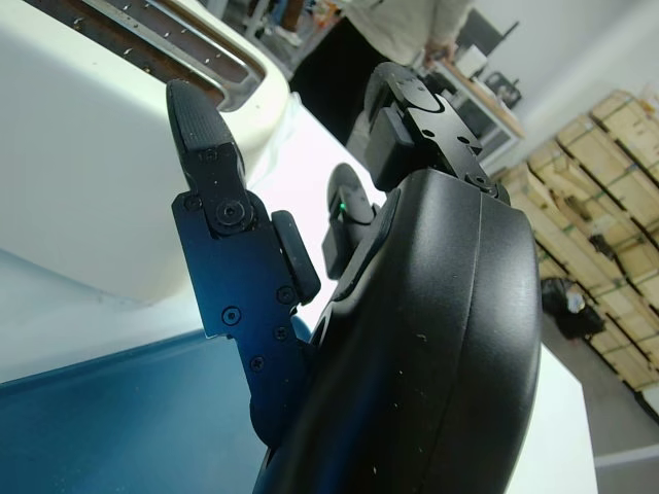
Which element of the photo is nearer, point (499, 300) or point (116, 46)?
point (499, 300)

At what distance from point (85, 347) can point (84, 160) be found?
0.134m

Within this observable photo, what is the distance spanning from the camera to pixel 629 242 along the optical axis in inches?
92.19

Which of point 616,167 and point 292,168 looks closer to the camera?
point 292,168

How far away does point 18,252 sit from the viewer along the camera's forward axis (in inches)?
7.76

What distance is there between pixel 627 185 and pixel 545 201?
60.4 cm

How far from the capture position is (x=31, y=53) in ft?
0.343

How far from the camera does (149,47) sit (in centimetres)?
13.5

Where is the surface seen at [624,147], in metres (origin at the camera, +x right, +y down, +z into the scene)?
(2.272, -0.696, 2.235)

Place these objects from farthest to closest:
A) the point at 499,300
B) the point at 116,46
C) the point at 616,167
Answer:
the point at 616,167
the point at 116,46
the point at 499,300

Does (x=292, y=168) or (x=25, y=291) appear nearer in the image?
(x=25, y=291)

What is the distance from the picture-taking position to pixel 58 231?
0.175 meters

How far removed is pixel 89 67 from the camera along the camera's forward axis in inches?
4.30

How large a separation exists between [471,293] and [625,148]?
3205 millimetres

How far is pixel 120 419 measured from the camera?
18.2 centimetres

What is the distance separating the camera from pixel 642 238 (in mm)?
2305

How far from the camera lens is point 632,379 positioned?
2513 mm

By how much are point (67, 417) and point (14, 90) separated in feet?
0.549

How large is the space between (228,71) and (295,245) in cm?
12.7

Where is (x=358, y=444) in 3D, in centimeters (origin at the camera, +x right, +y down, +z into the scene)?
(0.7, 3.3, 5.0)

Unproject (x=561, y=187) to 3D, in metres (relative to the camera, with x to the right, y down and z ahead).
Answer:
(1.923, -0.423, 2.427)

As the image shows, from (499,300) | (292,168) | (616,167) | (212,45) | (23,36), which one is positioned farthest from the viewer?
(616,167)

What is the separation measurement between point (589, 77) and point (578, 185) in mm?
1091
